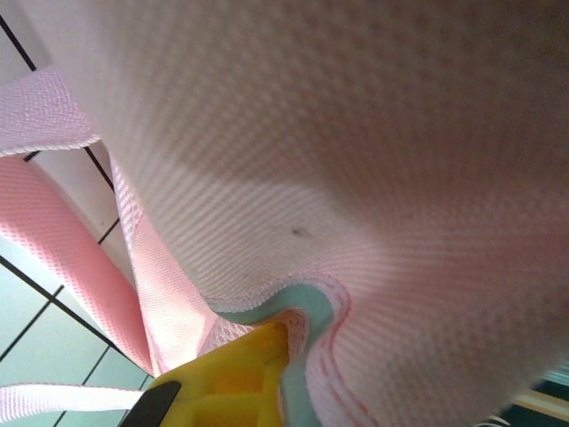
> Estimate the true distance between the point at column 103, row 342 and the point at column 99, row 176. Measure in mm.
The distance is about 167 mm.
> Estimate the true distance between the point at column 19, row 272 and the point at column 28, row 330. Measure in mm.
The distance is about 50 mm.
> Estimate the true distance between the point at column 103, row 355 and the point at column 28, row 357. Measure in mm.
The distance is about 85 mm.
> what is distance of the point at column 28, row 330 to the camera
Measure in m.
About 0.27 m from the camera.
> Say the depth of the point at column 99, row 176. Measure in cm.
It's roughly 30 cm from the lens.
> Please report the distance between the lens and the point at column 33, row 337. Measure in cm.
Roughly 27 cm from the viewpoint.
